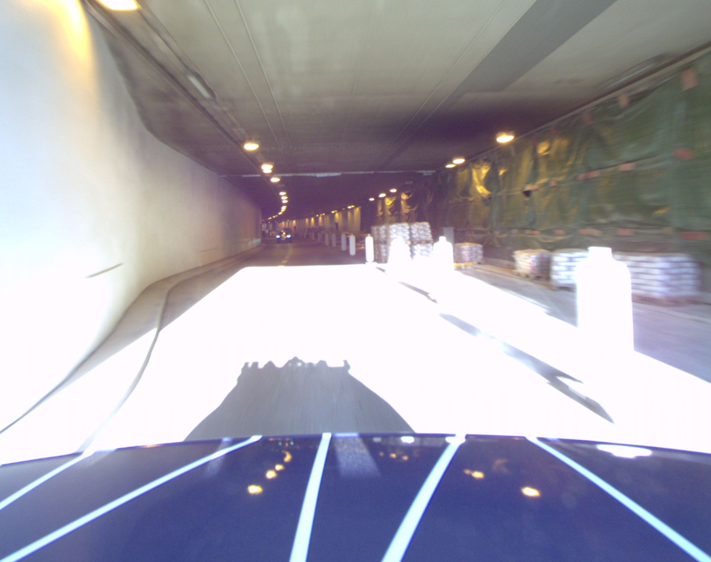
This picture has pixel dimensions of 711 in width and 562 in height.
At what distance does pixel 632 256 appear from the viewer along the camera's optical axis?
8861 mm

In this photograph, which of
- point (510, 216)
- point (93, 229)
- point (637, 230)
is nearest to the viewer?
point (93, 229)

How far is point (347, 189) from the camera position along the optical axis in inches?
1100

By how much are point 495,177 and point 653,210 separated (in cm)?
707

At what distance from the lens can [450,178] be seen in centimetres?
1979

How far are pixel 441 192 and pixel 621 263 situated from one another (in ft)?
46.8

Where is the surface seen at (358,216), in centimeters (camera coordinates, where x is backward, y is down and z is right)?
(-4885, -809, 13)

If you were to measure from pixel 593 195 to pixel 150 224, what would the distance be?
11.7m

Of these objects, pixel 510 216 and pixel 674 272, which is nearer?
pixel 674 272

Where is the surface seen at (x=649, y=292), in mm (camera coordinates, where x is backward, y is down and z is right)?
(-7350, 164, 5072)

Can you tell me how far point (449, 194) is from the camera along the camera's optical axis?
20.0 m

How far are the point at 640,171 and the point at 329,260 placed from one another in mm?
14027

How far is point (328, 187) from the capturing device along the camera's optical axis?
25987 millimetres

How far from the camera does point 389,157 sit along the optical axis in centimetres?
1560

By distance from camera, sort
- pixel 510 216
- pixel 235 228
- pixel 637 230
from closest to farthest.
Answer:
1. pixel 637 230
2. pixel 510 216
3. pixel 235 228

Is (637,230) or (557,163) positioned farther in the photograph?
(557,163)

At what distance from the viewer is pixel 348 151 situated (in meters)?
13.6

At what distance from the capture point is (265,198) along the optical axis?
32.8 metres

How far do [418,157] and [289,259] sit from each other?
971cm

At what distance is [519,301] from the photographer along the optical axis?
8.89 m

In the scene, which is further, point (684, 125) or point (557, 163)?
point (557, 163)

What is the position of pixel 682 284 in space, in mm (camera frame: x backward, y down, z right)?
(-7164, 10, 5489)

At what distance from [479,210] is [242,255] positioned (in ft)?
48.7
